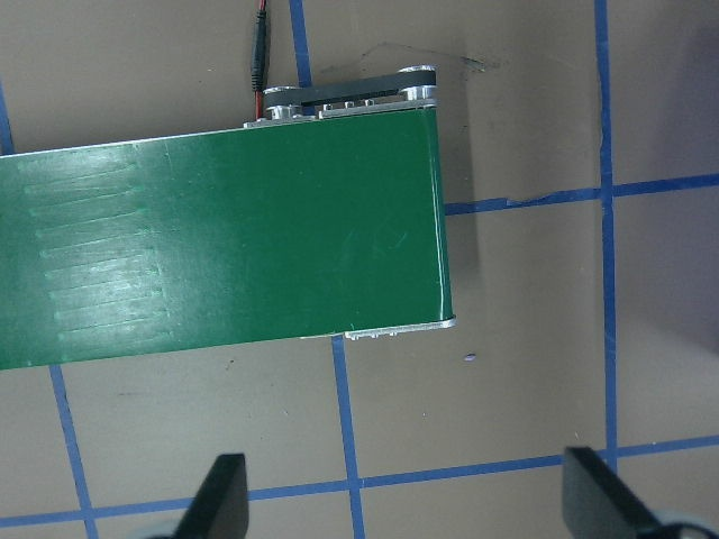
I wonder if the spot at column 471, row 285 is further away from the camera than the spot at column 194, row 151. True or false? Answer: true
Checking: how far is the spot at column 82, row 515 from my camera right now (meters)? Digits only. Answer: 0.475
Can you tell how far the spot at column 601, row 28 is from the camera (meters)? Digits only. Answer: 0.411
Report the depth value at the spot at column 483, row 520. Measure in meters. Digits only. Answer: 0.486
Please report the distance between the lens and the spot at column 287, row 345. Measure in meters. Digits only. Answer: 0.450
